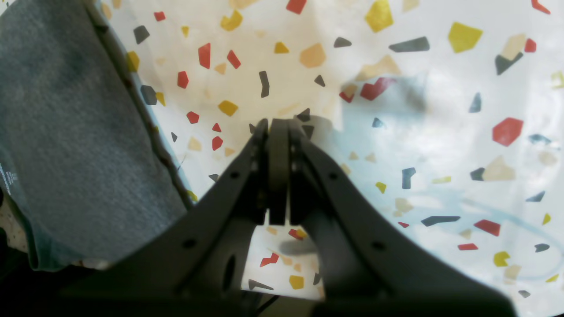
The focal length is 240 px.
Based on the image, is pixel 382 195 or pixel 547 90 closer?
pixel 547 90

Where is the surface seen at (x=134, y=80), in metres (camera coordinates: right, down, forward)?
(-0.098, -0.052, 0.160)

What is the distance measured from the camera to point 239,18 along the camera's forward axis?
0.127m

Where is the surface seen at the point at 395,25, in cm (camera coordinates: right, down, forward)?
(5.2, -6.1, 11.0)

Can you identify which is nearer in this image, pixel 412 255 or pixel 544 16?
pixel 412 255

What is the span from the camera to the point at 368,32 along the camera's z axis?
114mm

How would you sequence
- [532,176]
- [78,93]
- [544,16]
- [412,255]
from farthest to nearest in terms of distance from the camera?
[78,93]
[532,176]
[544,16]
[412,255]

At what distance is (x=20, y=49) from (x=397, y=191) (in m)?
0.246

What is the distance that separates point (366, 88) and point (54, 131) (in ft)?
0.657

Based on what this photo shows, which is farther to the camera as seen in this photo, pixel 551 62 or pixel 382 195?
pixel 382 195

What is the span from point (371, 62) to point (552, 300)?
0.185 m

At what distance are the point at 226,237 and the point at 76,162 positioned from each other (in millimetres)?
164

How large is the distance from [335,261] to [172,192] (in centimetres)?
14.4

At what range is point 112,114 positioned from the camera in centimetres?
15.4

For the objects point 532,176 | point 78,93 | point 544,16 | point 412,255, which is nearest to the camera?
point 412,255

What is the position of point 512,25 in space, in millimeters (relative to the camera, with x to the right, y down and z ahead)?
(95, -55, 98)

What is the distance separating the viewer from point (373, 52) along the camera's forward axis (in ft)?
0.384

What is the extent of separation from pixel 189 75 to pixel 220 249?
12.4cm

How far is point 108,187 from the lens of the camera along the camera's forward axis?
16.9 centimetres

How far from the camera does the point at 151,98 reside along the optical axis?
0.543 feet

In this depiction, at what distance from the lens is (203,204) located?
7.2 centimetres

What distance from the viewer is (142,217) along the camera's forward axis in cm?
17.3

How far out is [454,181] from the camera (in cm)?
13.3
